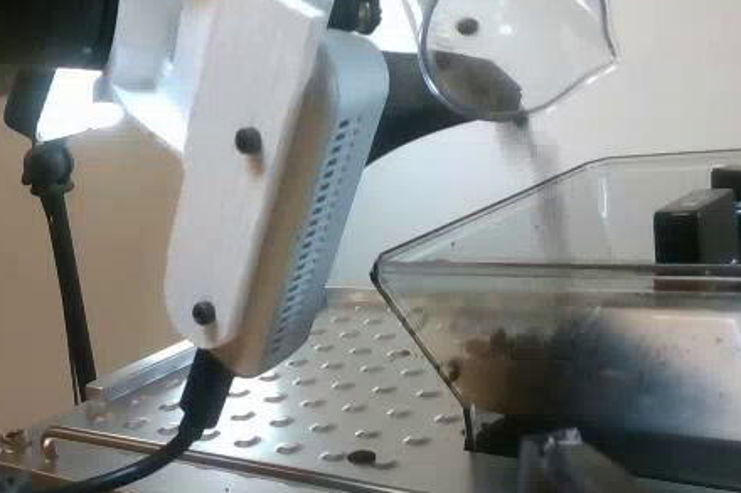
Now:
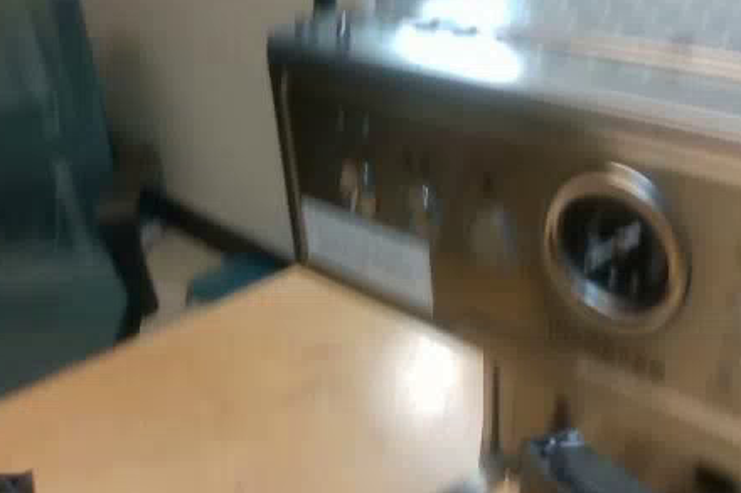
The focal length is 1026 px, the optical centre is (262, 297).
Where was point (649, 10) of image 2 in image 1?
[344, 408]
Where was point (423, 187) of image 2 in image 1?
out of view
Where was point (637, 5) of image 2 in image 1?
[334, 402]
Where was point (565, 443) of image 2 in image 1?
on the gripper
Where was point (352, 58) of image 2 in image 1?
[57, 484]
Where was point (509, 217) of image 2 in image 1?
out of view
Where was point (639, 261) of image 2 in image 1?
out of view
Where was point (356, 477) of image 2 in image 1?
out of view
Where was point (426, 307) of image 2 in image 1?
out of view
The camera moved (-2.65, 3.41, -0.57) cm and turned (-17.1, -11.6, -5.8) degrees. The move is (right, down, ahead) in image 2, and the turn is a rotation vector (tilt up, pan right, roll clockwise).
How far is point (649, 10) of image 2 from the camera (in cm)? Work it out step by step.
Same point in image 1: (344, 408)
Lens distortion: small
Without the rotation = (344, 408) rotated by (17.1, 11.6, 5.8) degrees = (567, 116)
Parallax in y = 116 - 10 = 106 px
Pixels from centre = 116 - 297 = -181 px
Depth = (focal length * move down - pixels from centre * move ahead) / parallax = (1026 * 3.41 - (-181) * (-0.57)) / 106 = (3498.66 - 103.17) / 106 = 3395.49 / 106 = 32.0 cm
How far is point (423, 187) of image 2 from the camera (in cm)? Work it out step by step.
Same point in image 1: out of view, so can't triangulate
Depth by eye ≈ 32.5 cm
